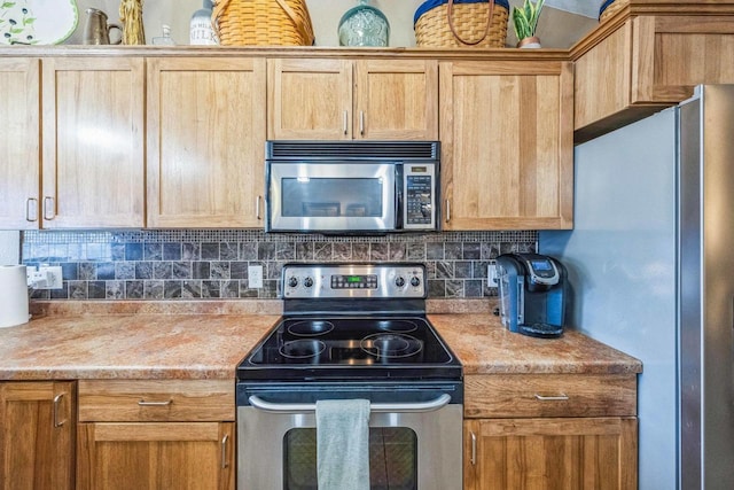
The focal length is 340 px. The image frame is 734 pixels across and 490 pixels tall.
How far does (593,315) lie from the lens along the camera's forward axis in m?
1.37

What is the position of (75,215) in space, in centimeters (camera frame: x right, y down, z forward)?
(-124, -13, 144)

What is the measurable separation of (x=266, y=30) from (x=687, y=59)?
1.56m

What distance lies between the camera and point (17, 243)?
1718 mm

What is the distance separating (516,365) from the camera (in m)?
1.12

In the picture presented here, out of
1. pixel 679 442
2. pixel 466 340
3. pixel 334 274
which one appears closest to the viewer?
pixel 679 442

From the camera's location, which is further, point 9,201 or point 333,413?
point 9,201

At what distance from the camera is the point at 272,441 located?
1076mm

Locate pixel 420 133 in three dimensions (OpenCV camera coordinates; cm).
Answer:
(23, -47, 145)

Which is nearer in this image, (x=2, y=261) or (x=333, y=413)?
(x=333, y=413)

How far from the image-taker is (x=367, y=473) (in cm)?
104

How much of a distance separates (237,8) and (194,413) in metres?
1.58

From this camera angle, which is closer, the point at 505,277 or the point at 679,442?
the point at 679,442

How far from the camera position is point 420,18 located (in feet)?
5.13

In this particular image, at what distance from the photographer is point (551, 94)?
1472mm

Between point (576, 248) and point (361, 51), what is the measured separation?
49.3 inches

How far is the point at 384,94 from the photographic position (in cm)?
145

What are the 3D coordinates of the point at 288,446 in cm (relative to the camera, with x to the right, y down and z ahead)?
(-26, 66, 111)

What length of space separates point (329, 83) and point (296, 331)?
1092 millimetres

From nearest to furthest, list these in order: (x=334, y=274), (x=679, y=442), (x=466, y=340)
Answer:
(x=679, y=442) → (x=466, y=340) → (x=334, y=274)

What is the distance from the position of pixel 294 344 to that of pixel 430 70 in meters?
1.28

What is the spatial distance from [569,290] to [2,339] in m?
2.35

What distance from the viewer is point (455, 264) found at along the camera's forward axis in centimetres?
179
